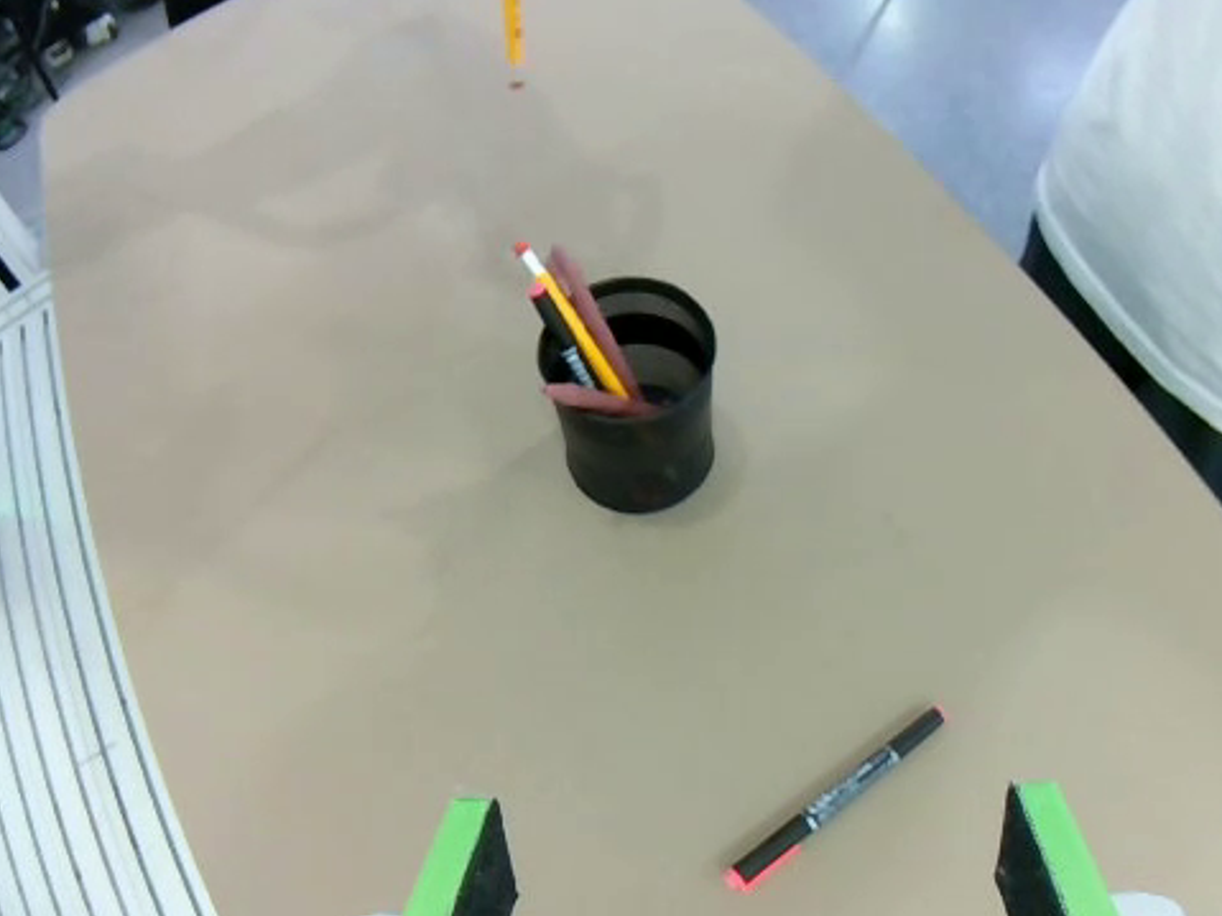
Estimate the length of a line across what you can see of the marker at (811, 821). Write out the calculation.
Actual size ≈ 13.3 cm
Edges: (731, 887), (942, 714)
Size in the image = √((942 - 731)² + (887 - 714)²) = 273 px
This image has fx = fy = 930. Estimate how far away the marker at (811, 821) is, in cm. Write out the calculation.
Depth = focal length · actual size / size in the image = 930 · 13.3 / 273 = 45.3 cm
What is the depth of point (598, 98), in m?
0.620
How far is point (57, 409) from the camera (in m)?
0.657
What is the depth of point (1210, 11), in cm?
47.9
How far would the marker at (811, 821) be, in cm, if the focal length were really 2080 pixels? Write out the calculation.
Depth = focal length · actual size / size in the image = 2080 · 13.3 / 273 = 101.3 cm
